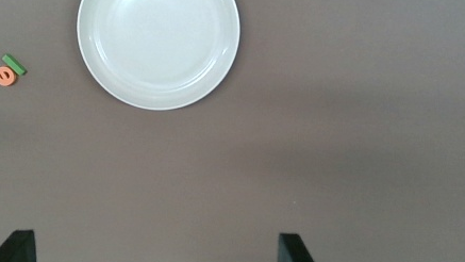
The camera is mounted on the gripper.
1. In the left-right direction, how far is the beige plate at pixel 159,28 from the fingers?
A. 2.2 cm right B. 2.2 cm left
B
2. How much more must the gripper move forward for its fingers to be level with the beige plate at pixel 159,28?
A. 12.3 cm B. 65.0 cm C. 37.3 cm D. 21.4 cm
C
